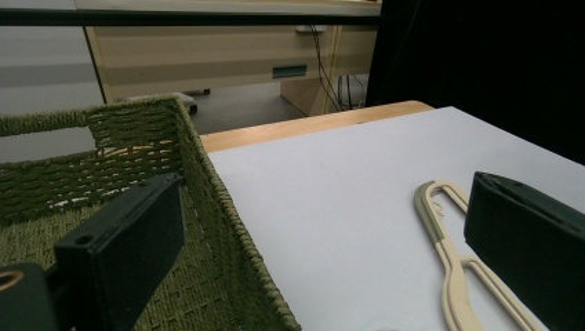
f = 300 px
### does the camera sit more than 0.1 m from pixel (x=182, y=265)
Yes

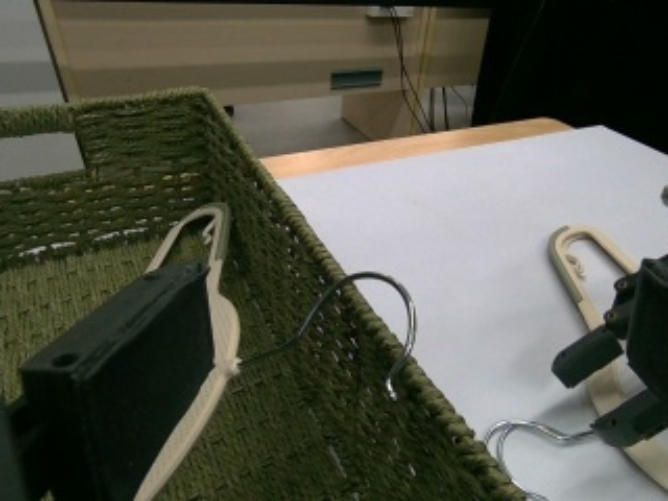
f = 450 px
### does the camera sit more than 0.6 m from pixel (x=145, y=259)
No

